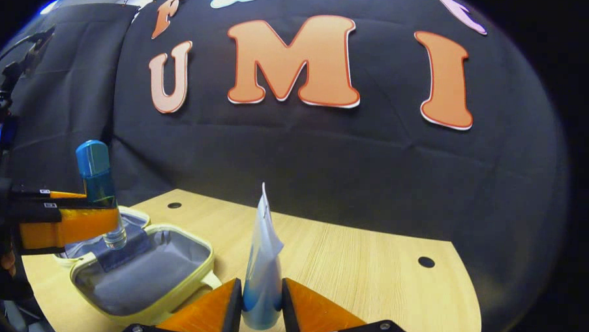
Estimate the camera's range to the spot at pixel (125, 227).
(A) 0.63 m
(B) 0.37 m
B
What's the depth to the white-blue tube @ (261, 272)?
(A) 0.19 m
(B) 0.10 m
B
Can you tell if the spot at pixel (115, 61) is closer to the camera than the open grey-lined suitcase @ (143, 268)?
(A) Yes
(B) No
B
